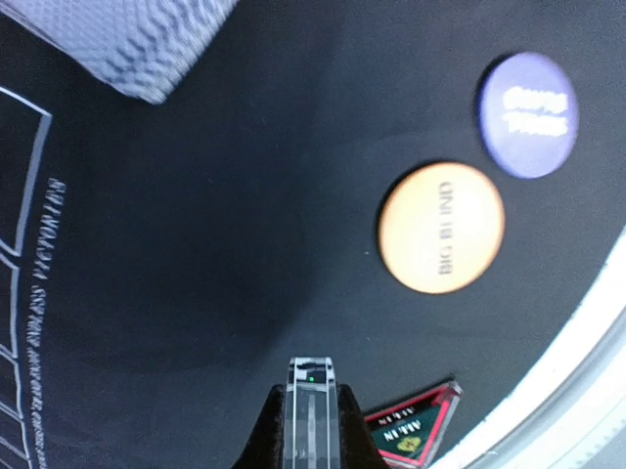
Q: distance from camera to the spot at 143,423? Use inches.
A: The z-distance from the camera to the spot at 143,423 is 5.8 inches.
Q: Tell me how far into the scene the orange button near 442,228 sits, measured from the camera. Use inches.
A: The estimated depth of the orange button near 442,228 from the camera is 4.4 inches.
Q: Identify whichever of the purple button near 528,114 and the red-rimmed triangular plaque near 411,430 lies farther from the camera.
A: Between the purple button near 528,114 and the red-rimmed triangular plaque near 411,430, the greater distance from the camera belongs to the red-rimmed triangular plaque.
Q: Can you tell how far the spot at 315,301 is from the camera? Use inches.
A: In this image, the depth of the spot at 315,301 is roughly 4.9 inches.
